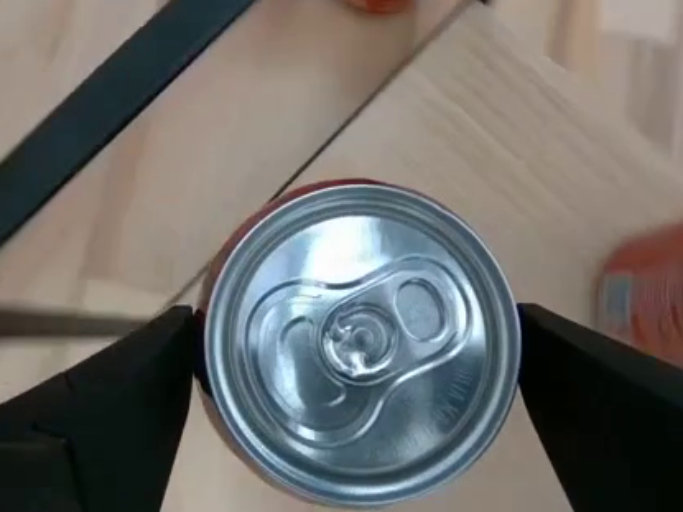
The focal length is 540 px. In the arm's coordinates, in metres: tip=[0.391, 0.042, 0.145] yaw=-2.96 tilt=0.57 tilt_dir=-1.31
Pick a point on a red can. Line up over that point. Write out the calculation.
Red can: pixel (359, 338)
Going straight down, the gripper lands at: (361, 323)
Offset right in the picture: about -0.001 m
Offset up in the picture: about -0.004 m
Picture right, in the arm's axes = (cos(yaw), sin(yaw)) = (cos(-2.96), sin(-2.96)) = (-0.984, -0.181)
Picture up, in the arm's axes = (-sin(yaw), cos(yaw)) = (0.181, -0.984)
Move = offset right * picture right + offset up * picture up = -0.001 * (-0.984, -0.181) + (-0.004) * (0.181, -0.984) = (0.000, 0.004) m
Target = tip + move = (0.391, 0.042) + (0.000, 0.004) = (0.391, 0.046) m
Length of the move = sqrt(0.000^2 + 0.004^2) = 0.004 m
Lined up before moving (within 0.02 m)? 0.004 < 0.02, so yes
